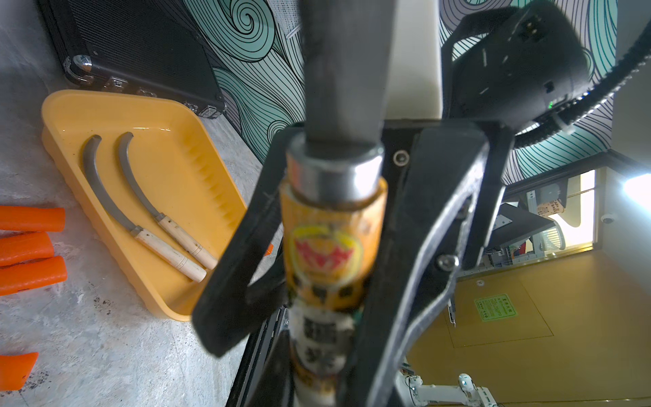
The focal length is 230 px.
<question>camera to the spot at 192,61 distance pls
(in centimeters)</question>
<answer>about 54.4 cm</answer>
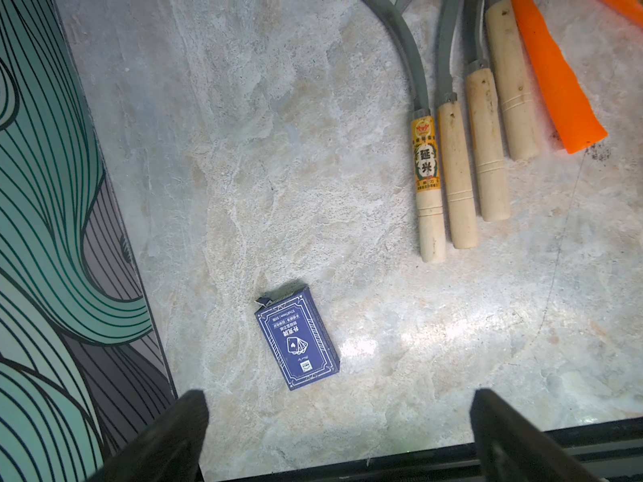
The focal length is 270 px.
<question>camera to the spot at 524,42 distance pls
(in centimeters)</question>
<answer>about 24.0 cm</answer>
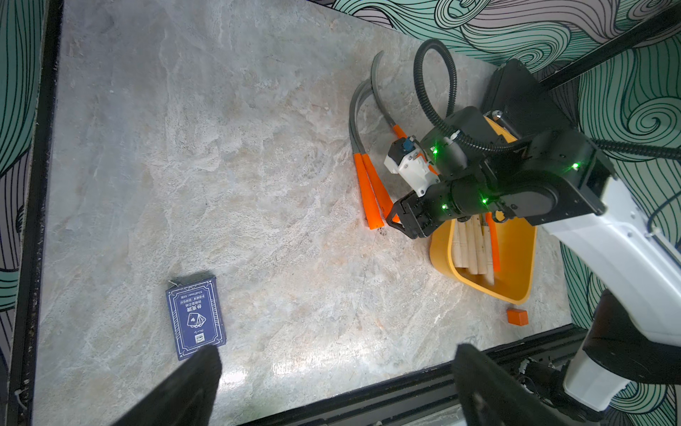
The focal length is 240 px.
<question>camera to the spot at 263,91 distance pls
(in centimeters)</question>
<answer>about 42.6 cm</answer>
